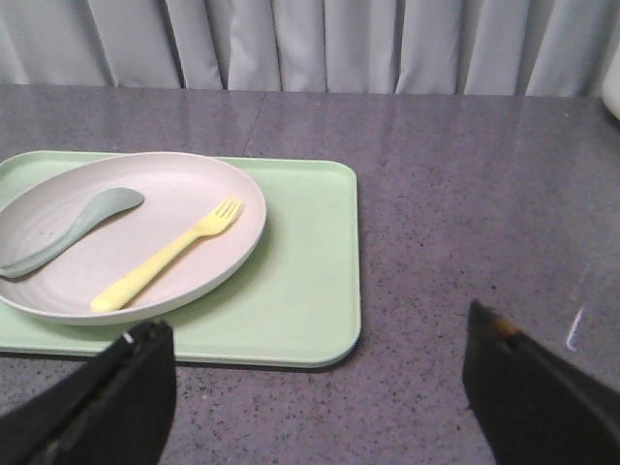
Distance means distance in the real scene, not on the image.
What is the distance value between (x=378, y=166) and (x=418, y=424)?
312mm

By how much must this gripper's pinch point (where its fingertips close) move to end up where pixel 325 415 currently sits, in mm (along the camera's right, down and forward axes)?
(8, 86, 175)

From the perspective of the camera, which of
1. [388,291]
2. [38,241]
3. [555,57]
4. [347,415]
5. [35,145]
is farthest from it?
[555,57]

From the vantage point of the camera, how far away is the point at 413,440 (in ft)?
0.914

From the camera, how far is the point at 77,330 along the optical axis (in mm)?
339

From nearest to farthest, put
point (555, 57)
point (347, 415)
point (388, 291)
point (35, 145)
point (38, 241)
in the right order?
point (347, 415)
point (388, 291)
point (38, 241)
point (35, 145)
point (555, 57)

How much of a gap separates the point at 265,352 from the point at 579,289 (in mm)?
251

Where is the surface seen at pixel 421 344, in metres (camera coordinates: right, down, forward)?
(0.080, 0.086, 0.335)

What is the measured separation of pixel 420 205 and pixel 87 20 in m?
0.545

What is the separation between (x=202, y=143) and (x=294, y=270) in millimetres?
262

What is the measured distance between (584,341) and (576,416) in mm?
312

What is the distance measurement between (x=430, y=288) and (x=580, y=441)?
12.45 inches

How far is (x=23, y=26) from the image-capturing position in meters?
0.698

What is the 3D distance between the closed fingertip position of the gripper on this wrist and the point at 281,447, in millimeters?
187

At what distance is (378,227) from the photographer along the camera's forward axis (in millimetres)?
445

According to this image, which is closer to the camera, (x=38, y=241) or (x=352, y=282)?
(x=352, y=282)

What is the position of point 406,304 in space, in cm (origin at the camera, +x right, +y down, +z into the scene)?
(7.6, 6.4, 36.5)

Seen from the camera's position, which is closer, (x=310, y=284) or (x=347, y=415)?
(x=347, y=415)

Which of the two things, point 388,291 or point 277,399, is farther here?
point 388,291

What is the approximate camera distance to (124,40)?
691mm

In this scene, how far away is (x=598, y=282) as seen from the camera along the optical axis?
385 mm

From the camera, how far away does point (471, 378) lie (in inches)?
4.38

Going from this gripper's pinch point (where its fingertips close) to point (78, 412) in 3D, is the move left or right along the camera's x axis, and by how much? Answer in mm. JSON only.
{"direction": "left", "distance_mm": 39}

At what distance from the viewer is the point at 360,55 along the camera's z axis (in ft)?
2.280

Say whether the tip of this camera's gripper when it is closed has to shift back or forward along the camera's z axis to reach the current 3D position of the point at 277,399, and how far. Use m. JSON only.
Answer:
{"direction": "forward", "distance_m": 0.183}

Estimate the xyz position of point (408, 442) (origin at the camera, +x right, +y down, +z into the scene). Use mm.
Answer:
(59, 128, 278)

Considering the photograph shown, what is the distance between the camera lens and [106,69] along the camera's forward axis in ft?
2.388
